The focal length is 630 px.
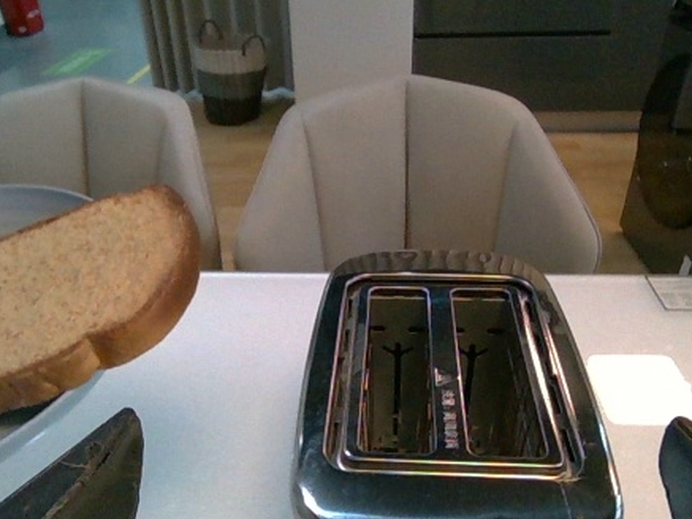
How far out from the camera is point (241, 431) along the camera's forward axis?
55.8cm

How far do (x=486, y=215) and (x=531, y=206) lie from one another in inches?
2.67

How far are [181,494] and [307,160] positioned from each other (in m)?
0.522

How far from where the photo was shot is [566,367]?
34.0 cm

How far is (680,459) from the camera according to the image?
93mm

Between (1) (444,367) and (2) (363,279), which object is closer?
(1) (444,367)

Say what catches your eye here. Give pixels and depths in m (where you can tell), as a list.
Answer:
- bread [32, 317]
- toaster [452, 429]: 0.300 m

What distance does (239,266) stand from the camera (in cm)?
84.5

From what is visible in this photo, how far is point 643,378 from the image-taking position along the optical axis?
61.7cm

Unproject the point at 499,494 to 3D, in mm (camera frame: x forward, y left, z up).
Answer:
(265, -66, -101)

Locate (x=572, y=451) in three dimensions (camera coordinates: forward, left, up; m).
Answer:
(0.287, -0.105, -0.089)

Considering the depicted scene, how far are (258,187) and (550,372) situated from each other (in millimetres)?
603

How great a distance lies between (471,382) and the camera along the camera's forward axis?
438 mm

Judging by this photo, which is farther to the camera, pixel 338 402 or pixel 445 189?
pixel 445 189

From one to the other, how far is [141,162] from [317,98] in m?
0.277

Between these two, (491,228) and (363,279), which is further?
(491,228)

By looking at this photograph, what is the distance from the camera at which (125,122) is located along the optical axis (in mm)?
945

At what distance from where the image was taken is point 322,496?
0.268 m
